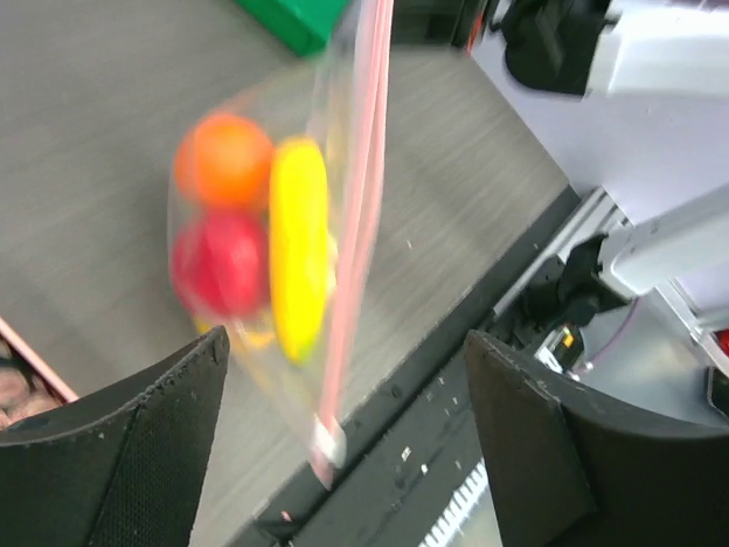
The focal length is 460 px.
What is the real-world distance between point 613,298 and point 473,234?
0.20 metres

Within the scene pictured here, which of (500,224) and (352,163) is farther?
(500,224)

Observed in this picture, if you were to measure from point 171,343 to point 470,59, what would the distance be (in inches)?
25.22

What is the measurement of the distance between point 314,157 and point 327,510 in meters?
0.34

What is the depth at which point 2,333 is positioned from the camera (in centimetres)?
30.8

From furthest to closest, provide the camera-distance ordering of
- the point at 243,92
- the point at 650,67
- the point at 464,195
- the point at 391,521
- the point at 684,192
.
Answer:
1. the point at 684,192
2. the point at 464,195
3. the point at 243,92
4. the point at 391,521
5. the point at 650,67

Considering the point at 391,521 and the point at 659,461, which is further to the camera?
the point at 391,521

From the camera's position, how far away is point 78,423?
0.07 metres

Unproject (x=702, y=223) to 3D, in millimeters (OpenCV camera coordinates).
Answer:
(308, -45, 415)

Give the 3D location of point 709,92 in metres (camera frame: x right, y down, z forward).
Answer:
(0.240, -0.126, 0.318)

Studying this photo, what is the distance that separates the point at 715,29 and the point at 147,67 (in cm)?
51.8

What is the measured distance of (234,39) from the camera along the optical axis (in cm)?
56.8

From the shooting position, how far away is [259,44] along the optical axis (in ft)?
1.91

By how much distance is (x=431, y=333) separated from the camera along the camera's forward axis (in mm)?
563

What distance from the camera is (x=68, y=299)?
404 mm

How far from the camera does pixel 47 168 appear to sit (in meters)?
0.43

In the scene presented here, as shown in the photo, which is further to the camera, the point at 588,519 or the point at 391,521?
the point at 391,521

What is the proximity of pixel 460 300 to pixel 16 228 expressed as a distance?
0.48m

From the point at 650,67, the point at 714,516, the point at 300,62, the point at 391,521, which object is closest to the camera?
the point at 714,516

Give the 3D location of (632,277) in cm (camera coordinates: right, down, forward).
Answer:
(28.0, 0.4, 47.7)

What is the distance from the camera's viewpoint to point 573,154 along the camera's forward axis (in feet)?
2.62

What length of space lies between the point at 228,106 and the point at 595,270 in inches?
17.94

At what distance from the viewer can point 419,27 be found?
259 millimetres
